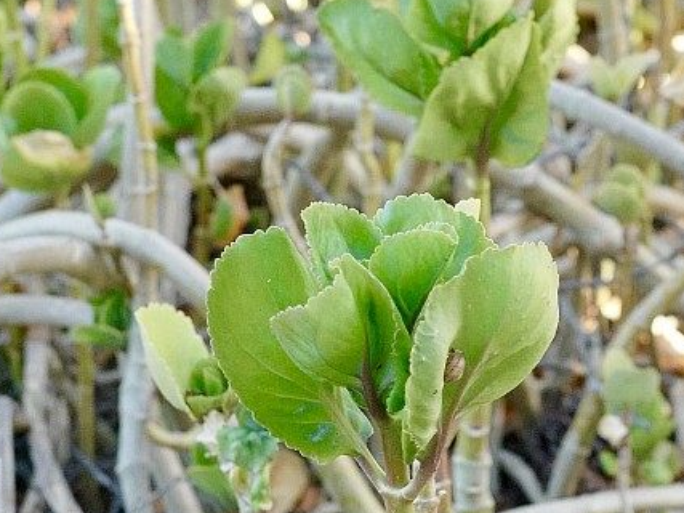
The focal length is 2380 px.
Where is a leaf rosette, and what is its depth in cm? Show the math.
Location: (378, 324)
Edge pixels: (212, 343), (555, 302)
Span in the image = √((555 - 212)² + (343 - 302)²) = 345 px
Physical span ≈ 10.7 cm
Distance = focal length · physical span / span in the image = 2380 · 10.7 / 345 = 73.8 cm
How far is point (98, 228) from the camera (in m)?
1.322
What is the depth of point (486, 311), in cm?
72.3
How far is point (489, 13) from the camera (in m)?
1.000
